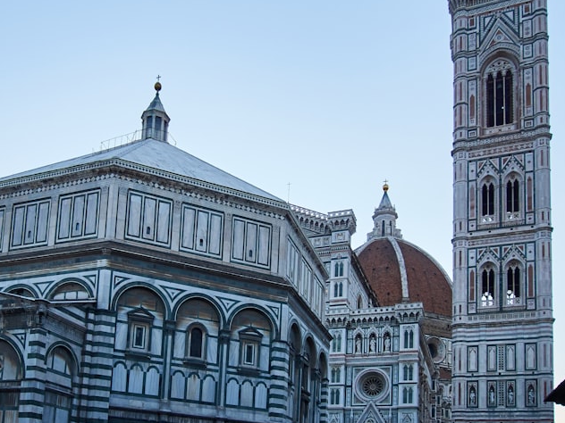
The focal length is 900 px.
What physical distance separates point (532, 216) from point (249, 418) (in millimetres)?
45890

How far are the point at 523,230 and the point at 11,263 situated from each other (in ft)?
165

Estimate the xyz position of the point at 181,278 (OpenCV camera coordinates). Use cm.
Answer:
(-444, 298, 3962)

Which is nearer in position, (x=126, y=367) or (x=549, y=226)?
(x=126, y=367)

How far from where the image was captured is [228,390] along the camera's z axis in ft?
130

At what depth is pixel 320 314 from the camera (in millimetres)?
52946

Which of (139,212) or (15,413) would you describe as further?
(139,212)

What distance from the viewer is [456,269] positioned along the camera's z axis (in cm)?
7994

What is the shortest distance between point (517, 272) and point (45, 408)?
173 feet

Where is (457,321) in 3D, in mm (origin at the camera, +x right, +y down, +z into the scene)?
(14975, 9494, 78377)

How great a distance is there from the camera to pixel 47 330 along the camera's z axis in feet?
111

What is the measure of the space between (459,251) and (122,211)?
47351 mm

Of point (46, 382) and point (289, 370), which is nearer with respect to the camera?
point (46, 382)

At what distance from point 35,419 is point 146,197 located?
38.0 feet

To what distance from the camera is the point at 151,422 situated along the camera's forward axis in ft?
123

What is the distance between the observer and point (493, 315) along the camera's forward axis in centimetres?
7718

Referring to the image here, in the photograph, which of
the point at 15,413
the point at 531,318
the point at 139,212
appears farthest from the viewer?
the point at 531,318

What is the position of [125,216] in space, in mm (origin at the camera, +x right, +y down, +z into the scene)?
(-6858, 213, 39214)

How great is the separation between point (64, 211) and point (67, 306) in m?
5.78

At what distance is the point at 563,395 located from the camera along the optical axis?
174 ft

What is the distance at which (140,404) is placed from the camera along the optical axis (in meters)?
37.4

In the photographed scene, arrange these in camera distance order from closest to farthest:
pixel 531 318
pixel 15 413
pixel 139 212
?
pixel 15 413, pixel 139 212, pixel 531 318

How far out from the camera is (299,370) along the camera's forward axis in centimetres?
4477
